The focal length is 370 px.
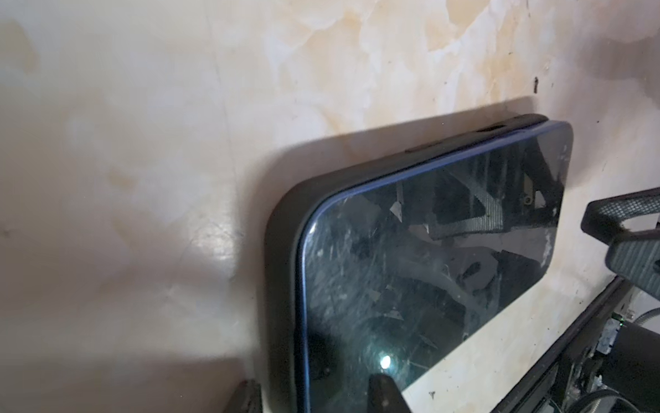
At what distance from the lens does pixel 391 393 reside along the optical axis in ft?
0.284

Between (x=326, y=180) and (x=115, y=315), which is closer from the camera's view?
(x=115, y=315)

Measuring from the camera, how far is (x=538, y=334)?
0.892 feet

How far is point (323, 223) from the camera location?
0.274ft

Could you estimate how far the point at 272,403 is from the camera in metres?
0.105

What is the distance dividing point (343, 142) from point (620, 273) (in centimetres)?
14.8

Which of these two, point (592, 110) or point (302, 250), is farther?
point (592, 110)

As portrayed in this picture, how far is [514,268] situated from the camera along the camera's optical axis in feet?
0.515

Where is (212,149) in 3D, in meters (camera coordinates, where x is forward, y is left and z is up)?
(0.075, 0.024, 0.011)

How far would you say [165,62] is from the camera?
6.5 centimetres

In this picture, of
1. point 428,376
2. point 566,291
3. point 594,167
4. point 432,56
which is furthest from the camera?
point 566,291

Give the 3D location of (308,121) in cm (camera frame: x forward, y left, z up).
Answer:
(9.0, 0.5, 2.0)

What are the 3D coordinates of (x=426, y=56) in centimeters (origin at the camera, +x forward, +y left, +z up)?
(11.3, -2.9, 4.3)

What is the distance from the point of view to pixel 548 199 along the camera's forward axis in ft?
0.536

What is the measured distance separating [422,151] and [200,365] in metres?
0.080

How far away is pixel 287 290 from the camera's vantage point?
0.086 meters

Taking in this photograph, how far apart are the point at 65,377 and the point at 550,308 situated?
297mm

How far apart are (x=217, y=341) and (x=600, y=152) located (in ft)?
0.926

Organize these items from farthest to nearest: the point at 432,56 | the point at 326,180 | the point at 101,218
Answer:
1. the point at 432,56
2. the point at 326,180
3. the point at 101,218

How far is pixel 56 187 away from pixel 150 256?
0.020 meters

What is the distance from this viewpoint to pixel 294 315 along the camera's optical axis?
3.40 inches

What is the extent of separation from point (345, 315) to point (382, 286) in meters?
0.014

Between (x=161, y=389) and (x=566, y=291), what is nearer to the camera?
(x=161, y=389)
